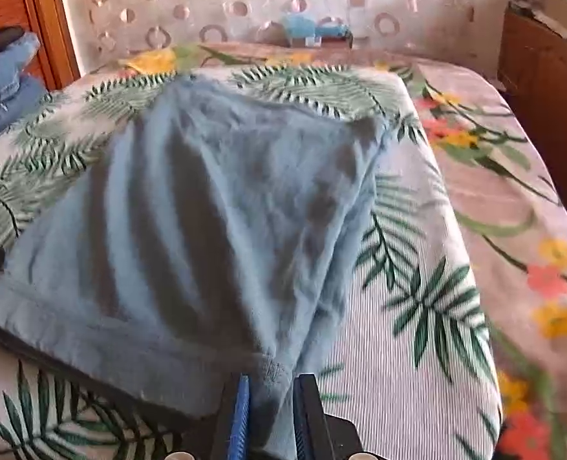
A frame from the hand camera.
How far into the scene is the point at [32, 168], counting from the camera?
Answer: Roughly 32.0 cm.
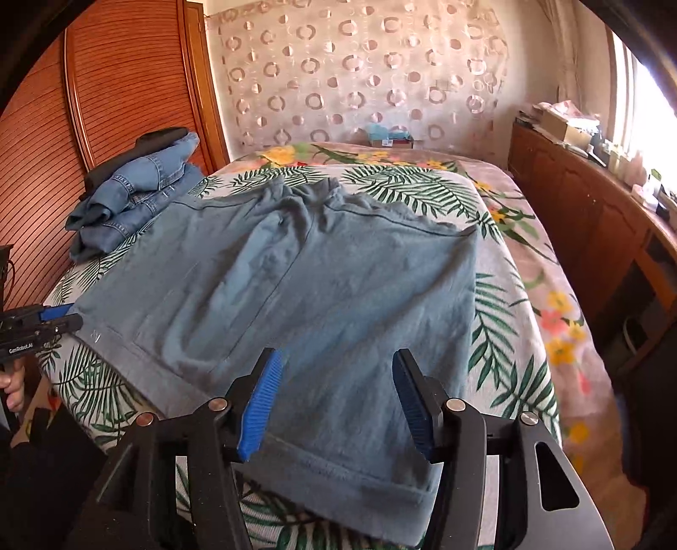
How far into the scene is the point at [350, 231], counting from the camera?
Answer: Roughly 24.5 cm.
